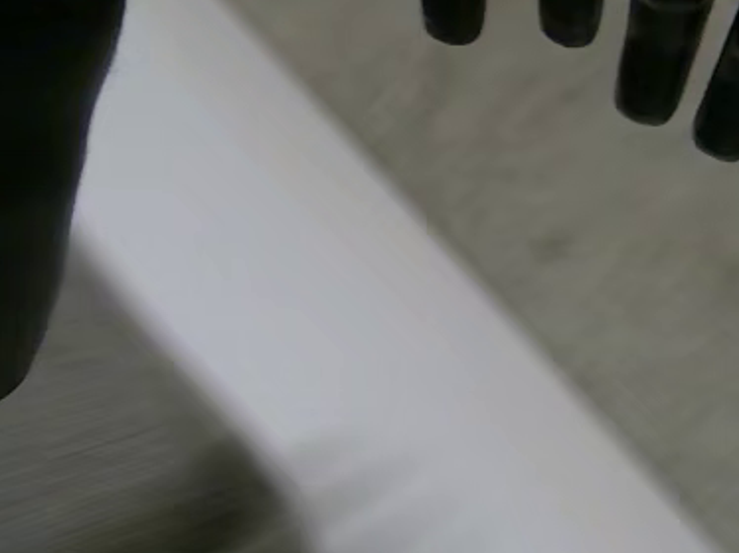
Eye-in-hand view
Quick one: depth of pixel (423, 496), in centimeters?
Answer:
Around 42.1 centimetres.
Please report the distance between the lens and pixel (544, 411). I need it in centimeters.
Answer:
Around 57.7 centimetres.
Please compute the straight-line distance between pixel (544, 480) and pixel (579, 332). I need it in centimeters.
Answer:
Around 16.6 centimetres.
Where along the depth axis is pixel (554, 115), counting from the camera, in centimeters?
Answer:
Around 63.6 centimetres.
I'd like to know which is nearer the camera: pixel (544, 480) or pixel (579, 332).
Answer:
Pixel (544, 480).
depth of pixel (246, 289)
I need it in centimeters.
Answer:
Around 46.6 centimetres.
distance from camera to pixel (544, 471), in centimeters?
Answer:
Around 51.4 centimetres.
